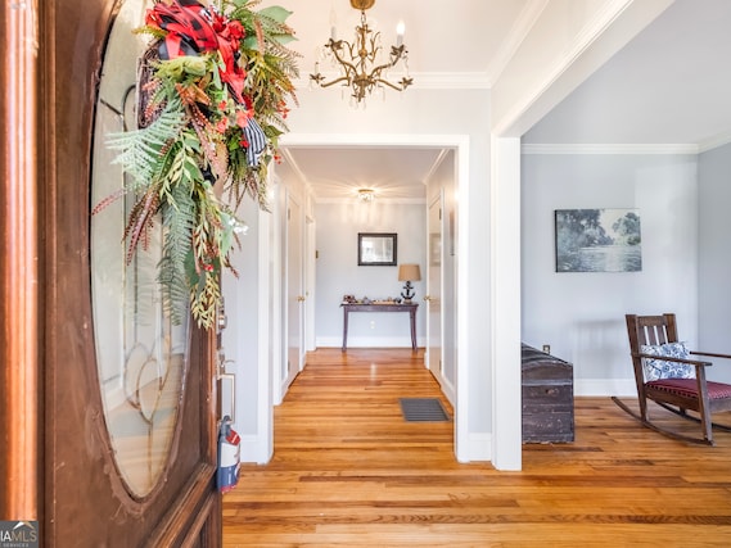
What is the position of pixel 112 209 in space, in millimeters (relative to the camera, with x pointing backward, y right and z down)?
(-593, -396, -101)

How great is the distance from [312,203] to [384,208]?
3.87 ft

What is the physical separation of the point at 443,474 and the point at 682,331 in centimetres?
318

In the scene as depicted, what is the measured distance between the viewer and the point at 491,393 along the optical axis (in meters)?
2.54

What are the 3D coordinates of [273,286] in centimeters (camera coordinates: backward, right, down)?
(-299, -73, 10)

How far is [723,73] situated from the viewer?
8.19 feet

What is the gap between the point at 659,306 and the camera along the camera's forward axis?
385cm

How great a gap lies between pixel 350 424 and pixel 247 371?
41.3 inches

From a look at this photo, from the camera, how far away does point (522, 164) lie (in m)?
3.82

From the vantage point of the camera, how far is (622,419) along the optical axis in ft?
10.5

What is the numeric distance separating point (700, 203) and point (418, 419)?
3593 millimetres

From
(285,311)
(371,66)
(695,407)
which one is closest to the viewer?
(371,66)

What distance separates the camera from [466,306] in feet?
8.38

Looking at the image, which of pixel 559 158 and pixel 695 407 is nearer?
pixel 695 407

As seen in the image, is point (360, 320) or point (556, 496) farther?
point (360, 320)

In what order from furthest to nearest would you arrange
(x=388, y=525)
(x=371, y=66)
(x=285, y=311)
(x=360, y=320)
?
(x=360, y=320) → (x=285, y=311) → (x=371, y=66) → (x=388, y=525)

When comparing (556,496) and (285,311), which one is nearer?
(556,496)

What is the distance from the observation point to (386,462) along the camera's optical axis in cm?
252

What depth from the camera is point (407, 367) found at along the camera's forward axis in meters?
4.91

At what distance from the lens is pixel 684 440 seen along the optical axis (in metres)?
2.78

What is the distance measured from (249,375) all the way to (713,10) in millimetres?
3318

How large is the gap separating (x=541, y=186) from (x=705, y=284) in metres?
1.89

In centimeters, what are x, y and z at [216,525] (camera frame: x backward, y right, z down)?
(-102, -40, 68)
